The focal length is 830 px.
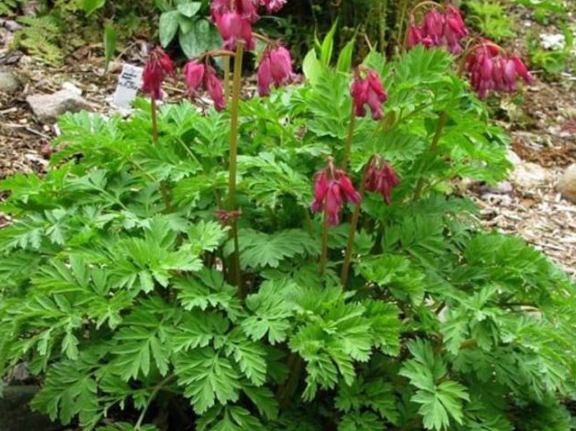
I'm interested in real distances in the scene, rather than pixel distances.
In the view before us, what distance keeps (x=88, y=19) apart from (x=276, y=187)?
3675 mm

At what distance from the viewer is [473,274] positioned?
240cm

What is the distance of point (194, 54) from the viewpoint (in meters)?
5.25

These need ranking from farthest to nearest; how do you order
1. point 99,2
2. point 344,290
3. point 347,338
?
point 99,2 > point 344,290 > point 347,338

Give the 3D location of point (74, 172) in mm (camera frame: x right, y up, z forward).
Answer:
(-684, 138, 2662)

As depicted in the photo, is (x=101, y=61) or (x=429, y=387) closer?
(x=429, y=387)

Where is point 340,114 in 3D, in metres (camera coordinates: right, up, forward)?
(0.15, 0.29, 2.41)

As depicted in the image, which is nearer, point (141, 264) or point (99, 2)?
point (141, 264)

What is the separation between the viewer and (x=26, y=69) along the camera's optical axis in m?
4.96

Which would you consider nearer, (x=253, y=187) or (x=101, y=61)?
(x=253, y=187)

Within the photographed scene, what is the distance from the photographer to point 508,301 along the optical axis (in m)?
2.58

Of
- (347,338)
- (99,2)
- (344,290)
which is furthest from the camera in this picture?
(99,2)

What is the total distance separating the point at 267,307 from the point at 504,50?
974mm

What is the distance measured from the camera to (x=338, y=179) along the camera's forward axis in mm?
2098

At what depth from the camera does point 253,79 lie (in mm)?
5465

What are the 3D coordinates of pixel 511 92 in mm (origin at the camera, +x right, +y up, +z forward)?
(620, 342, 2292)

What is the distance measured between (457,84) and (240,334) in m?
0.90

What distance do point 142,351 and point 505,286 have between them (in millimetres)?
1023

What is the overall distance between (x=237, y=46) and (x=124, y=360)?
0.85 metres

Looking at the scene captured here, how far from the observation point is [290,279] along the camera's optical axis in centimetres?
226

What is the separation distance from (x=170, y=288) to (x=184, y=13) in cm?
323

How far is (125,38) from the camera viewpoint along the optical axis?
553 centimetres

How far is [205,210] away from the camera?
2534 mm
